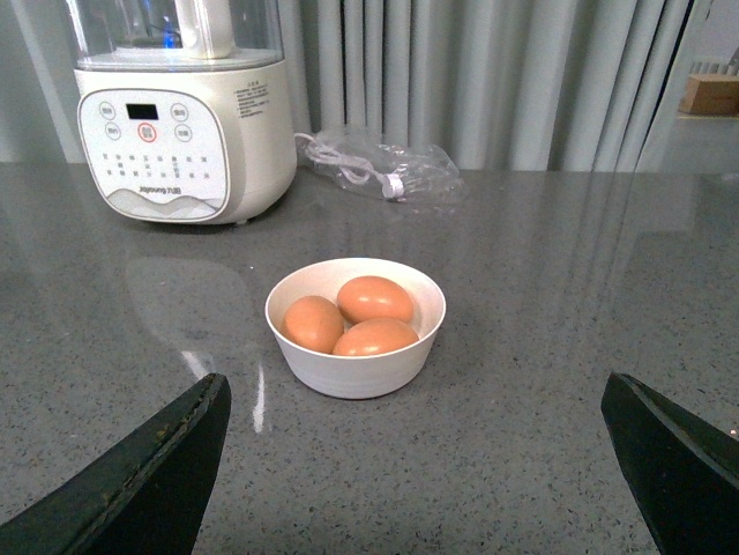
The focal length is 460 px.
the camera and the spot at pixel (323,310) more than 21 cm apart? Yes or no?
Yes

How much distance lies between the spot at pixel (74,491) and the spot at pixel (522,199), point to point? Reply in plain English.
Between the spot at pixel (74,491) and the spot at pixel (522,199), the distance is 61.6 cm.

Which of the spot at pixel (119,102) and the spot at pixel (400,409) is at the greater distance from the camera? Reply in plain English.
Given the spot at pixel (119,102) and the spot at pixel (400,409), the farther one from the lens is the spot at pixel (119,102).

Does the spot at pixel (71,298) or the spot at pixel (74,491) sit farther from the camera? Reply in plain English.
As for the spot at pixel (71,298) and the spot at pixel (74,491), the farther away is the spot at pixel (71,298).

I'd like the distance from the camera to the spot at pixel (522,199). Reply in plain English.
The camera sees the spot at pixel (522,199) at a depth of 61.2 cm.

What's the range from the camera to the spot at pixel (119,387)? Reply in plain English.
The distance from the camera to the spot at pixel (119,387) is 29.5 cm.

